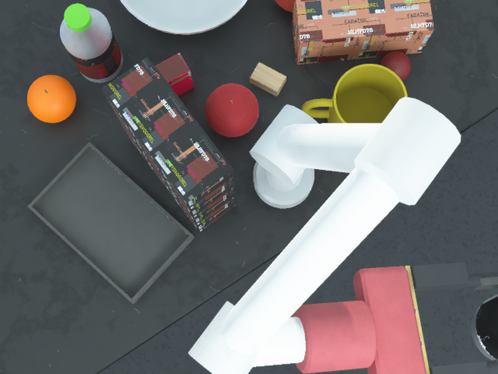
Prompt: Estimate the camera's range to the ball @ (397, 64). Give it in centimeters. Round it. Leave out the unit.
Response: 114

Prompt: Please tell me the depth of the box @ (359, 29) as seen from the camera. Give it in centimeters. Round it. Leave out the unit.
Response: 110

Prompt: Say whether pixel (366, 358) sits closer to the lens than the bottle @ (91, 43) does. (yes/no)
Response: yes

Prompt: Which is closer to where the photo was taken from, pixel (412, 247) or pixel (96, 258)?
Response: pixel (96, 258)

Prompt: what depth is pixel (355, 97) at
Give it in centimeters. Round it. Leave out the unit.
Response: 117

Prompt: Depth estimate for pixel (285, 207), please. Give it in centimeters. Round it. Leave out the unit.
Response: 114

